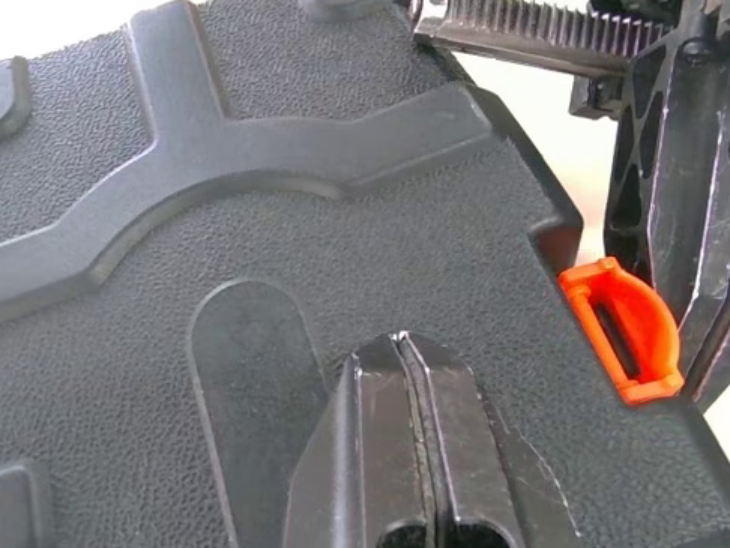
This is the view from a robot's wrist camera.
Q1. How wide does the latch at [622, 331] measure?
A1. Around 1.4 cm, I'd say.

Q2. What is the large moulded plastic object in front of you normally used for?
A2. Storing and carrying tools

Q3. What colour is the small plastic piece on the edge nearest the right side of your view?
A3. It is bright orange.

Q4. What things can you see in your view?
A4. A dark plastic case, an orange latch, black gripper parts and a toothed metal bar

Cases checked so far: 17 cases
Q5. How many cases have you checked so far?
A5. I have checked 17 cases so far.

